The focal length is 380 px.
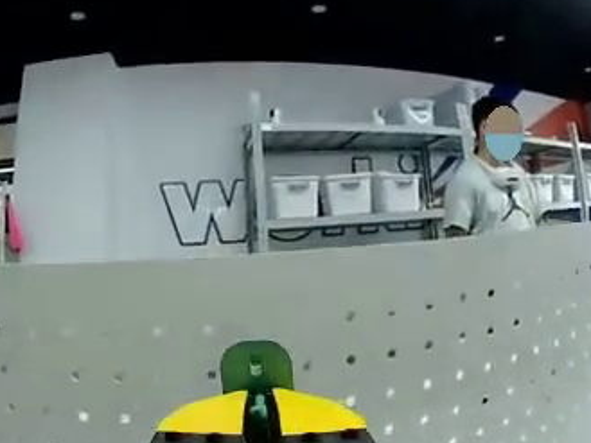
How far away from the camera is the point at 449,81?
3299 mm

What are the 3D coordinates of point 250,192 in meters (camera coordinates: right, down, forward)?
(-0.312, -0.200, 2.632)

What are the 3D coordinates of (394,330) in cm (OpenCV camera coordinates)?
(5.9, 6.4, 21.1)

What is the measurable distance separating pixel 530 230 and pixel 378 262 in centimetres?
12.8

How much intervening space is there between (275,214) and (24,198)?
1786 mm

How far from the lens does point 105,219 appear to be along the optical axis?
93.32 inches

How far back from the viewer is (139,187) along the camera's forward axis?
2538 mm

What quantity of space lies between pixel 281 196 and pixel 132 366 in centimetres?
200.6

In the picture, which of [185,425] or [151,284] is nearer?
[185,425]

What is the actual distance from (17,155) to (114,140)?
76.8 cm

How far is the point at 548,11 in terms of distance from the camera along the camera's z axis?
2.277 m

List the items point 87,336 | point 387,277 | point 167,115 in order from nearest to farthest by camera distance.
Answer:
point 87,336
point 387,277
point 167,115

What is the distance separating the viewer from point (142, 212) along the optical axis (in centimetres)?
252.8

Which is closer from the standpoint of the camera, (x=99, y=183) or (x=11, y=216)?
(x=11, y=216)

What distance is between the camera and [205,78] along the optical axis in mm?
2743

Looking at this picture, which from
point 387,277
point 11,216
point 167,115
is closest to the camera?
point 387,277

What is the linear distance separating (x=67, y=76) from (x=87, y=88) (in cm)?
21.9

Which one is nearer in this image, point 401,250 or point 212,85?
point 401,250

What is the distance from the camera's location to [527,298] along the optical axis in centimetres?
23.4

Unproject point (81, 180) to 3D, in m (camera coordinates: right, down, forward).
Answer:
(-1.482, -0.287, 2.343)

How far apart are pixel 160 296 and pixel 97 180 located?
257.3 cm

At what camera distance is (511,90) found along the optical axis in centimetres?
339.1

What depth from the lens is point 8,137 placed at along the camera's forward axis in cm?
274.5
